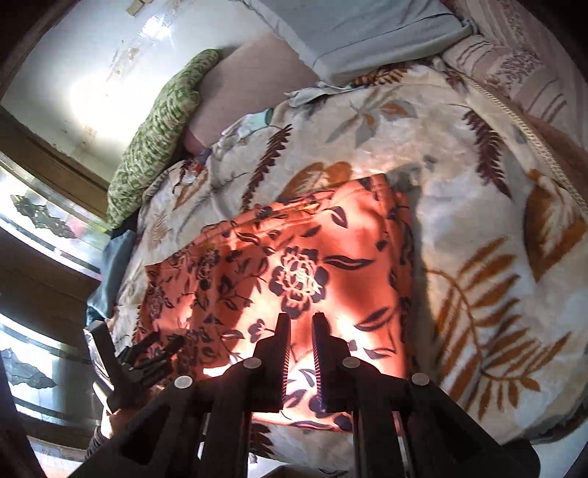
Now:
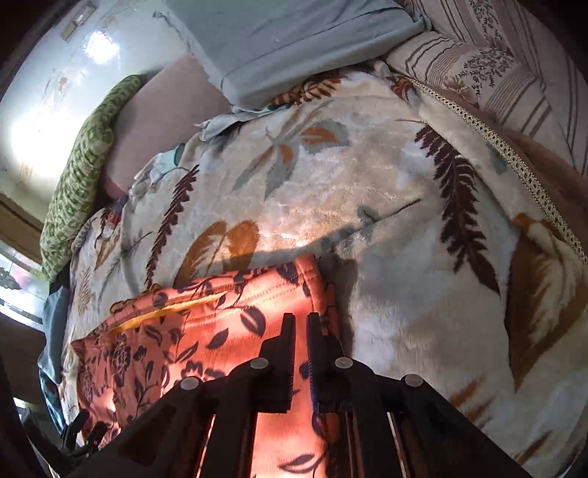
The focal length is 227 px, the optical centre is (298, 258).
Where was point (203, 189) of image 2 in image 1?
[298, 141]
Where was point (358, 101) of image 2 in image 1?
[421, 88]
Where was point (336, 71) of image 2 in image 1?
[403, 63]
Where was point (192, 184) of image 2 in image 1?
[286, 137]
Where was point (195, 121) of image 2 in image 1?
[284, 91]
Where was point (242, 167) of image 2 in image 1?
[333, 127]
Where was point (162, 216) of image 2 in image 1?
[257, 160]
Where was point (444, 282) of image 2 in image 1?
[477, 191]
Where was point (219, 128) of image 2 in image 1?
[308, 97]
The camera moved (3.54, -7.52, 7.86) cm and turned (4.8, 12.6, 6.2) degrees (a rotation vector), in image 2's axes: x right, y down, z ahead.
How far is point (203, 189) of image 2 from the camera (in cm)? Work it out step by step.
Match in image 1: (298, 141)
Lens distortion: too large to triangulate
Depth ≈ 30.2 cm
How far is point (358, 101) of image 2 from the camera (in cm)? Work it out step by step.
Match in image 1: (421, 88)
Lens distortion: too large to triangulate
Depth ≈ 23.7 cm
